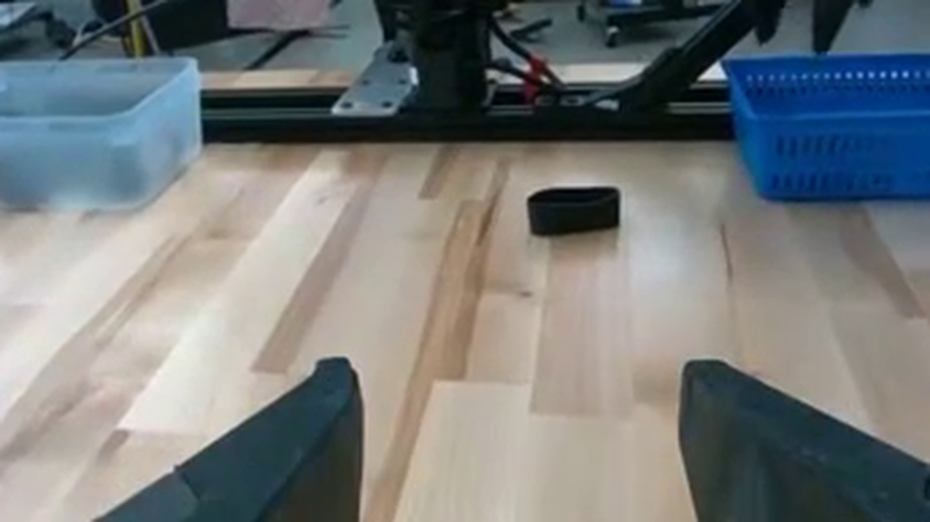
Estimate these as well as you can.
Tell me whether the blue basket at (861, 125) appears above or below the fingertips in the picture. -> Above.
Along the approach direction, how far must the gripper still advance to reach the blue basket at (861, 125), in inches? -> Approximately 14.8 inches.
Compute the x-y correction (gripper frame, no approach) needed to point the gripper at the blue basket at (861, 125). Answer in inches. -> Right: 8.5 inches / down: 1.9 inches.
